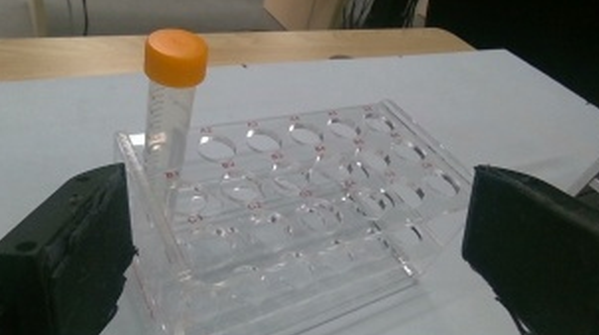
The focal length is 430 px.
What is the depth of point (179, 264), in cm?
13.8
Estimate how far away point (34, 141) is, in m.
0.27
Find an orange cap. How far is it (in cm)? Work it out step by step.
Pixel: (175, 48)
Endpoints: (145, 58), (205, 58)
Span in pixels = 205 - 145 = 60 px
Real span ≈ 1.9 cm
Depth = focal length * real span / span in pixels = 430 * 1.9 / 60 = 13.6 cm
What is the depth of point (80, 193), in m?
0.09
